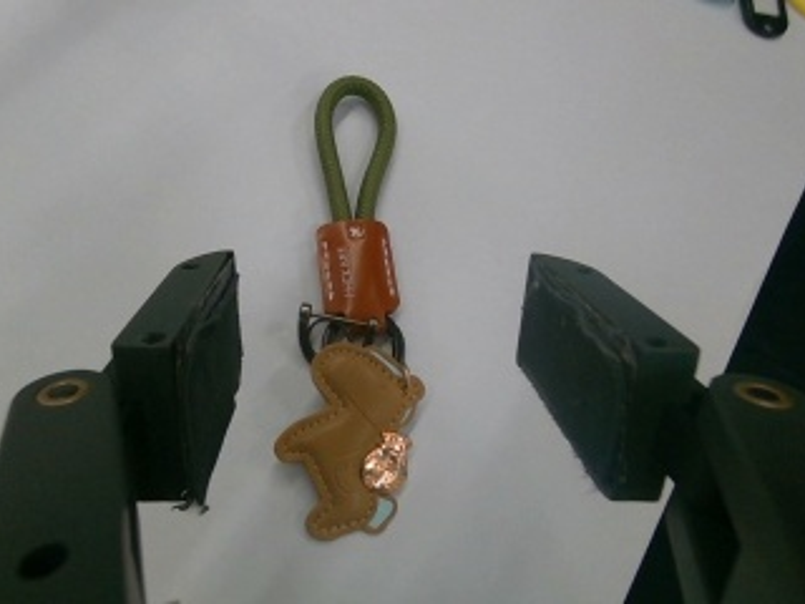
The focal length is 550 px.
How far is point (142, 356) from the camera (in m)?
0.07
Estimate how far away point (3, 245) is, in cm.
18.4
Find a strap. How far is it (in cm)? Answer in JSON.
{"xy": [348, 86], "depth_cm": 21.5}
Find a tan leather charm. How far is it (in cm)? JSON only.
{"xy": [345, 441], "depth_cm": 16.2}
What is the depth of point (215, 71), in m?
0.22
